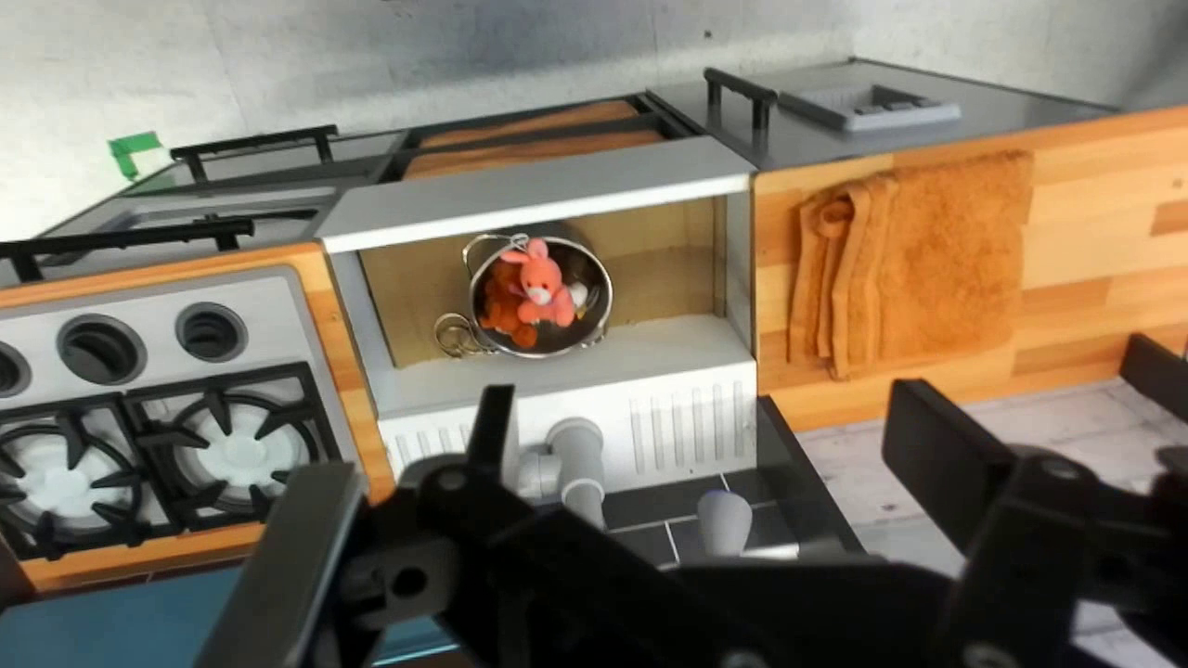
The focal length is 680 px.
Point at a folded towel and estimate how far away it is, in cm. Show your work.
Pixel: (956, 261)
Opposite edges: (790, 287), (1023, 250)
Size in the image = √((1023 - 790)² + (287 - 250)²) = 236 px
True size ≈ 18.4 cm
Distance from the camera = focal length · true size / size in the image = 680 · 18.4 / 236 = 53.0 cm
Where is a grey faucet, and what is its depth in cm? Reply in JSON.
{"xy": [576, 454], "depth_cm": 55.0}
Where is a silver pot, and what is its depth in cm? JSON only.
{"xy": [591, 266], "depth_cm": 59.1}
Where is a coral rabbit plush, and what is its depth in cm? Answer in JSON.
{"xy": [548, 309], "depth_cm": 57.6}
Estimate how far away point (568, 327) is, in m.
0.62
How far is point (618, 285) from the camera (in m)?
0.64
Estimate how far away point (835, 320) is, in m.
0.55
